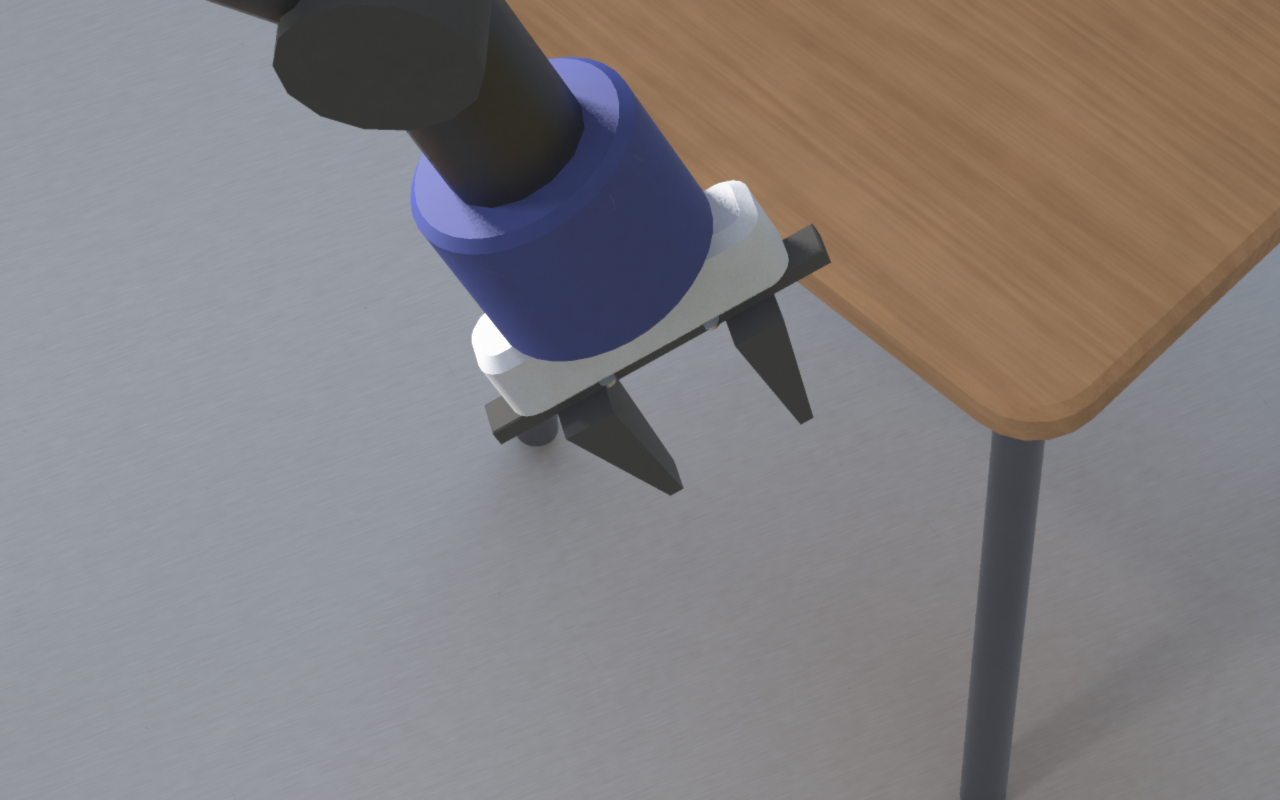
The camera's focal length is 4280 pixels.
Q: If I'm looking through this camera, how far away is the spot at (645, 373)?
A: 2.75 metres.
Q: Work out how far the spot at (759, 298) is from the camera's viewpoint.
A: 1.21 metres.
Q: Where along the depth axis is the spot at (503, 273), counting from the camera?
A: 1.15 metres.
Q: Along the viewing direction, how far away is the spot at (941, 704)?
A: 2.62 metres.
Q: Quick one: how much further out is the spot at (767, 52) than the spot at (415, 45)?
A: 1.23 metres.
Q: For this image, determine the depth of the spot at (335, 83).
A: 1.11 metres.
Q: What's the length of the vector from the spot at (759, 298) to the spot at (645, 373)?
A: 1.55 metres.
